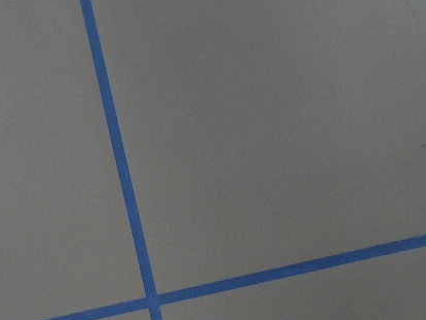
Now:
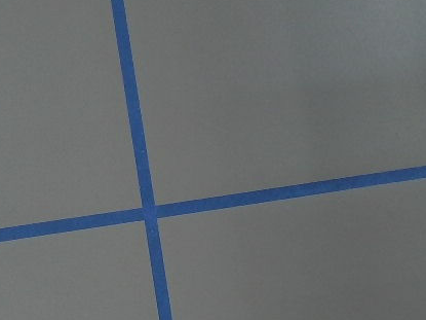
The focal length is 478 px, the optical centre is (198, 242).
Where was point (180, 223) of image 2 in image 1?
[180, 309]
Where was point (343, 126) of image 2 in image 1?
[324, 208]
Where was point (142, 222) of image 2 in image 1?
[146, 310]
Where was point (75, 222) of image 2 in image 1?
[88, 314]
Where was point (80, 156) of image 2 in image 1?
[89, 256]
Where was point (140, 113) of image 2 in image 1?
[138, 213]
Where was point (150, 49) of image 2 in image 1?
[144, 155]
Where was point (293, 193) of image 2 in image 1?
[282, 274]
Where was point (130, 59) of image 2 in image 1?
[127, 165]
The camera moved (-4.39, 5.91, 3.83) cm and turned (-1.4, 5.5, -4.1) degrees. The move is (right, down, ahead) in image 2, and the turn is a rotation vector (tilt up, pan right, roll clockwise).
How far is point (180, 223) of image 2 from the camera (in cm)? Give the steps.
Match in image 1: (180, 309)
Lens distortion: small
With the camera's turn undone = (180, 309) rotated by (1.4, -5.5, 4.1) degrees = (130, 295)
Shift in y = 295 − 223 = 72 px
Pixels from centre = 295 − 242 = 53 px
Depth = (focal length × move down − pixels from centre × move ahead) ÷ shift = (478 × 5.91 − 53 × 3.83) ÷ 72 = (2824.98 − 202.99) ÷ 72 = 2621.99 ÷ 72 = 36.4 cm
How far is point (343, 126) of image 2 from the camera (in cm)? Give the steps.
Match in image 1: (324, 208)
Lens distortion: small
With the camera's turn undone = (324, 208) rotated by (1.4, -5.5, 4.1) degrees = (279, 204)
Shift in y = 204 − 126 = 78 px
Pixels from centre = 204 − 242 = -38 px
Depth = (focal length × move down − pixels from centre × move ahead) ÷ shift = (478 × 5.91 − (-38) × 3.83) ÷ 78 = (2824.98 − (-145.54)) ÷ 78 = 2970.52 ÷ 78 = 38.1 cm
